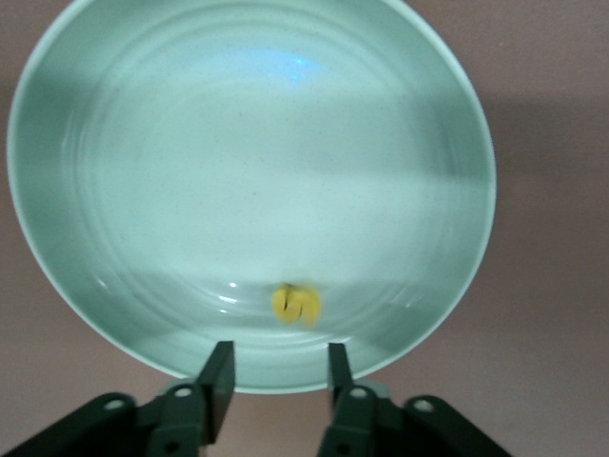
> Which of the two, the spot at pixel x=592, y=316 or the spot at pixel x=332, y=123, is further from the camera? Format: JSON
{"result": "spot at pixel x=592, y=316"}
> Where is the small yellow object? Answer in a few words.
In the pale green dish
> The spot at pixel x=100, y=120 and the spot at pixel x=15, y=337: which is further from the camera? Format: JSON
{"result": "spot at pixel x=15, y=337"}
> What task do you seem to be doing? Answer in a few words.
Possibly picking up or placing a small item
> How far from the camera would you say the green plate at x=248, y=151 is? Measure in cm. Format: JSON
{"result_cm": 16.3}
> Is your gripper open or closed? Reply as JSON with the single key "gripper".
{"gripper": "open"}
